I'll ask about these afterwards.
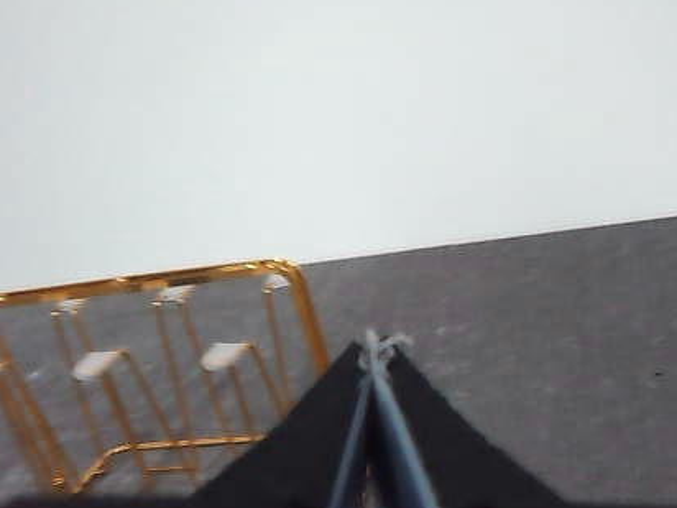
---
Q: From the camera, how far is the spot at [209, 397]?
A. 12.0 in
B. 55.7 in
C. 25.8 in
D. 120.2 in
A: C
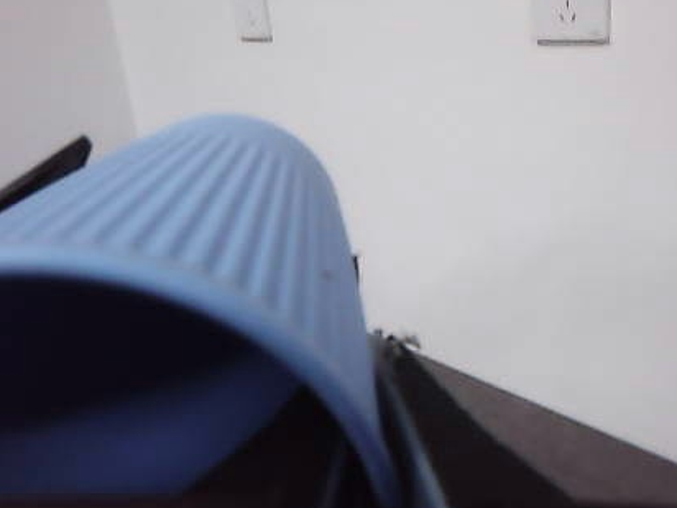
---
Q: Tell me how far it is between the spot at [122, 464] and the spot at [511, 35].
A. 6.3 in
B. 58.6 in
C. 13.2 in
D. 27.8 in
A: D
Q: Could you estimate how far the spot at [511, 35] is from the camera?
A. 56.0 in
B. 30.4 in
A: B
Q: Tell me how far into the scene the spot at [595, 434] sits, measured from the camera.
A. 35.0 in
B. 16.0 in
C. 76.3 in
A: A
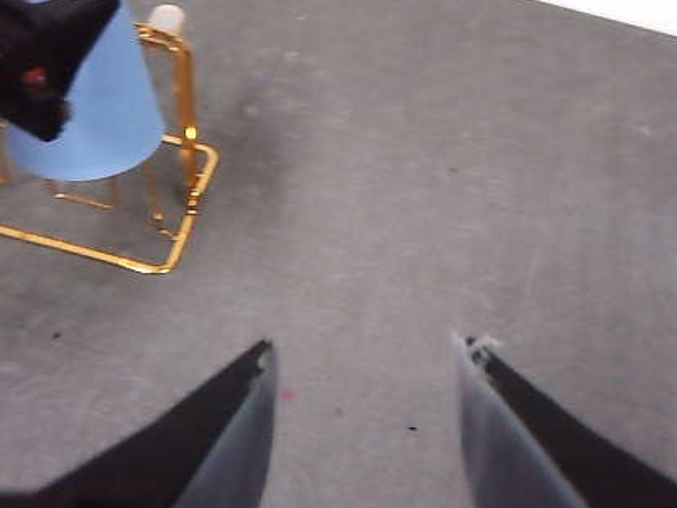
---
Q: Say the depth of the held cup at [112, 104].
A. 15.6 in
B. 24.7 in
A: A
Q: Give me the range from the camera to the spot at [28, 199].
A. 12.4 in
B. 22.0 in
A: B
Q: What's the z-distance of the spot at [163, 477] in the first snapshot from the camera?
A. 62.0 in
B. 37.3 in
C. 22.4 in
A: C
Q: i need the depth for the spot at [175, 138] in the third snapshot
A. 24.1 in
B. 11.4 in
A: A
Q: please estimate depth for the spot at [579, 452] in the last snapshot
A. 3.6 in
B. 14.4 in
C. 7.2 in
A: A
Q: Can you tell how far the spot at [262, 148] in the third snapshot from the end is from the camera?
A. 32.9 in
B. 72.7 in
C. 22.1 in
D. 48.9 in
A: A
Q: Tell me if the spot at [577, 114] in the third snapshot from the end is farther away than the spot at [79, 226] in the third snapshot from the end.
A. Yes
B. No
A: B
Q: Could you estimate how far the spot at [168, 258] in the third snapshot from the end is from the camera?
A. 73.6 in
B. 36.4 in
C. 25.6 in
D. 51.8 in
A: B
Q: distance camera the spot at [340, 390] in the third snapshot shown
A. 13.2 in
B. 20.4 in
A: B
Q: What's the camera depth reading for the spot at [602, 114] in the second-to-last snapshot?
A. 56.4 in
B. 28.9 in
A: B
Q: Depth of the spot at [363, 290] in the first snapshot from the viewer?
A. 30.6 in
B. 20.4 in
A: A
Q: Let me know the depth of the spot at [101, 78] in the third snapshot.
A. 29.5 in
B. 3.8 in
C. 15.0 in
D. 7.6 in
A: C
